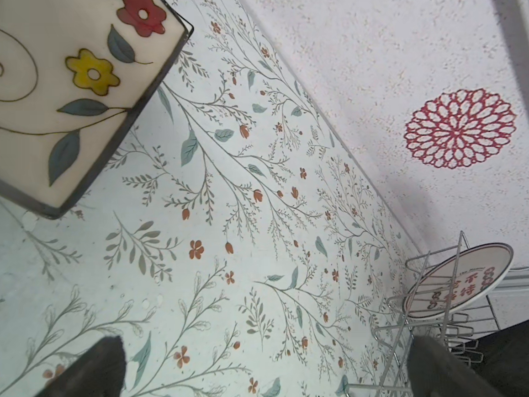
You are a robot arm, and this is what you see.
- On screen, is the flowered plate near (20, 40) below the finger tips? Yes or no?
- No.
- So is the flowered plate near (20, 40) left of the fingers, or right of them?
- I'm going with left.
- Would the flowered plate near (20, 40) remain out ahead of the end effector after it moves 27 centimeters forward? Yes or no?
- no
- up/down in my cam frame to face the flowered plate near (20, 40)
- The gripper should go up.
